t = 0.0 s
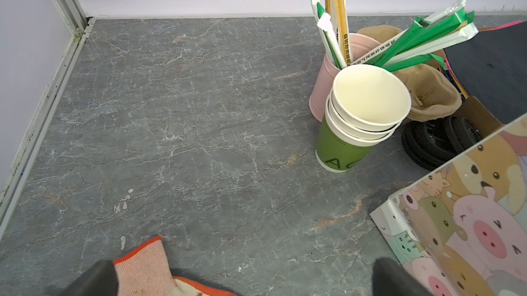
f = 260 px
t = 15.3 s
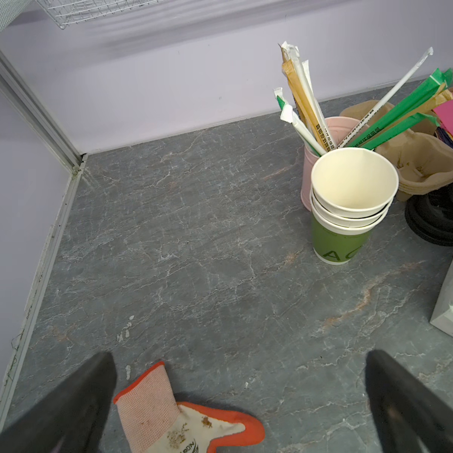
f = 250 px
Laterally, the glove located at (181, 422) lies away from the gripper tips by 5.8 cm left.
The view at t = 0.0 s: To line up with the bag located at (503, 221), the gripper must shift right.
